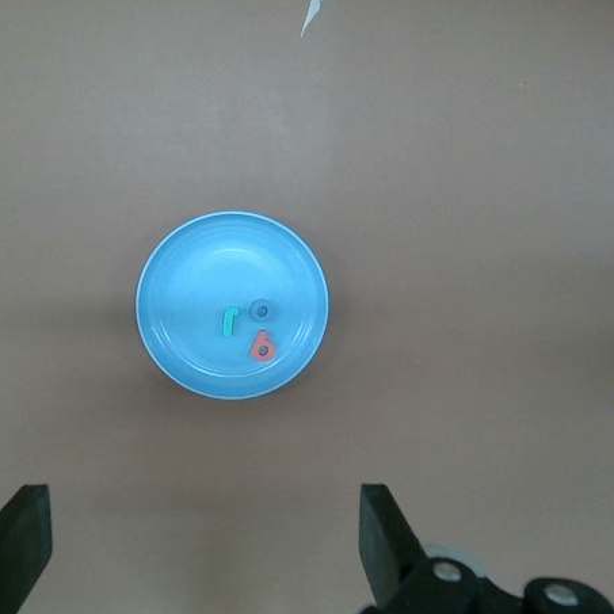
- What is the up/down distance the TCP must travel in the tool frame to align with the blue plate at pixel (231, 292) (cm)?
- The vertical component of the blue plate at pixel (231, 292)'s offset from the gripper axis, in the wrist image, is 3.3 centimetres up.
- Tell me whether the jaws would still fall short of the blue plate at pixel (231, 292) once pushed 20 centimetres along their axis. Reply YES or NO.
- YES
